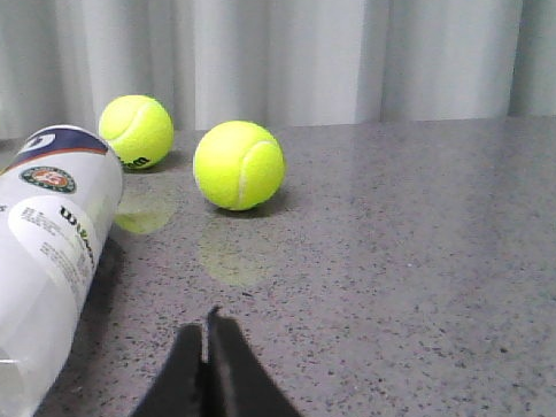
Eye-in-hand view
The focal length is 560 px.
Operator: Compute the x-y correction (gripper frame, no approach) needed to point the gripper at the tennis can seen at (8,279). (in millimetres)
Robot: left 73 mm; down 27 mm
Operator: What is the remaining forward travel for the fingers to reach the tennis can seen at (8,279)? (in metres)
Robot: approx. 0.088 m
